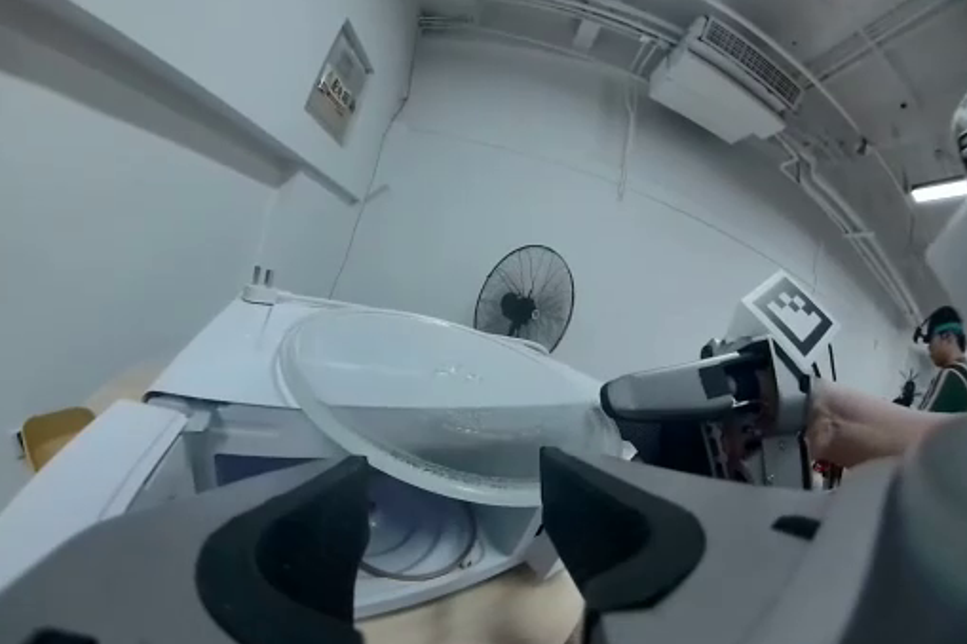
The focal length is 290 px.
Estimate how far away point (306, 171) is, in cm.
128.0
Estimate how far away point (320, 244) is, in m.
1.596
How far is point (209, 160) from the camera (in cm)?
80.6
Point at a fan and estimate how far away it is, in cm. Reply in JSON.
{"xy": [527, 299], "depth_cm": 165.8}
